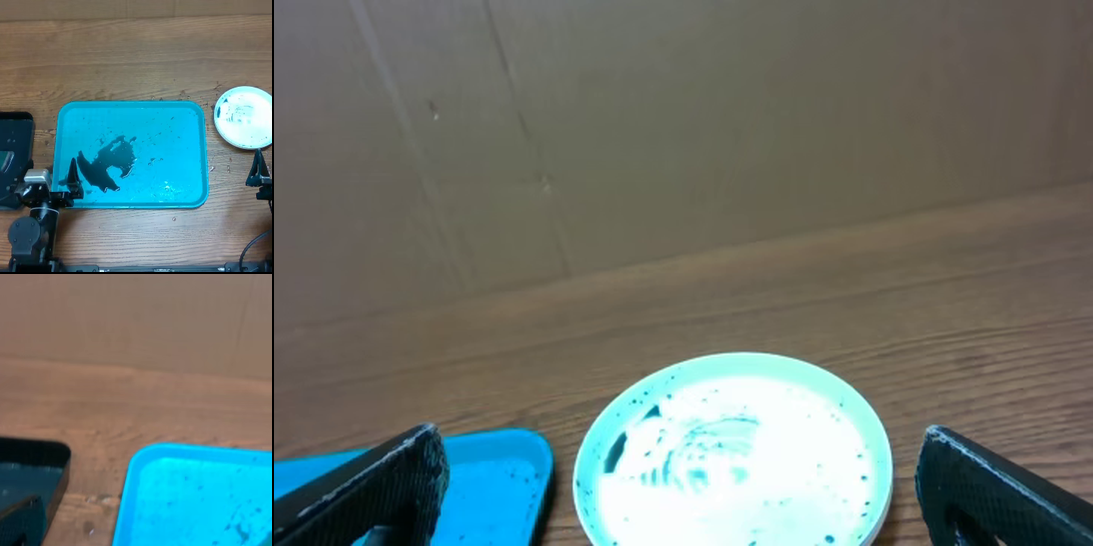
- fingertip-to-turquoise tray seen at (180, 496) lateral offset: right 0.9cm
